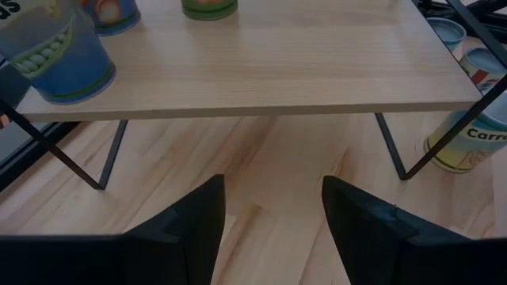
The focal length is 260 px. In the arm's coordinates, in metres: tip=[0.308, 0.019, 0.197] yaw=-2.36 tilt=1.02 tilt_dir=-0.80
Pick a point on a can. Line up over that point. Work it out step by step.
Can: pixel (51, 47)
Going straight down, the gripper lands at: (262, 282)
Error right in the picture ≈ -0.157 m
Error up in the picture ≈ 0.116 m
Picture right, in the arm's axes = (cos(yaw), sin(yaw)) = (cos(-2.36), sin(-2.36)) = (-0.710, -0.704)
Picture up, in the arm's axes = (-sin(yaw), cos(yaw)) = (0.704, -0.710)
Move = error right · picture right + error up · picture up = -0.157 · (-0.710, -0.704) + 0.116 · (0.704, -0.710) = (0.193, 0.028) m
Target = tip + move = (0.308, 0.019) + (0.193, 0.028) = (0.501, 0.047) m
Length of the move = √(0.193² + 0.028²) = 0.195 m
Already lined up (within 0.02 m)? 0.195 ≥ 0.02, so no
